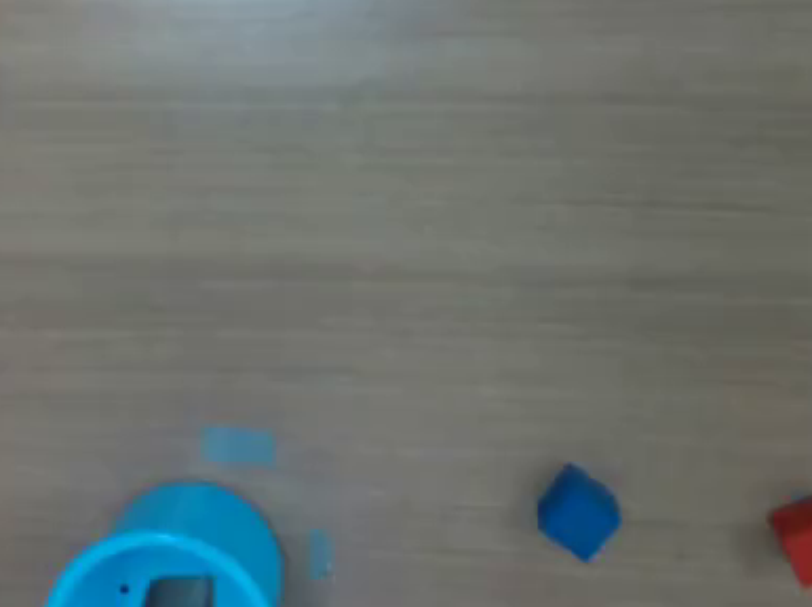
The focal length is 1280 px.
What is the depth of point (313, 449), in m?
0.592
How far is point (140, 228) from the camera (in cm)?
58.3
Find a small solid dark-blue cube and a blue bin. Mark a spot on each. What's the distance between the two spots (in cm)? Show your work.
Small solid dark-blue cube: pixel (578, 511), depth ≈ 55.6 cm
Blue bin: pixel (195, 527), depth ≈ 54.2 cm
Offset across the image ≈ 16.4 cm
Depth offset = 55.6 - 54.2 = 1.4 cm
Straight-line distance = √(offset across the image² + depth offset²) = √(16.4² + 1.4²) = 16.5 cm
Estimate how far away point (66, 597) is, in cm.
53.7
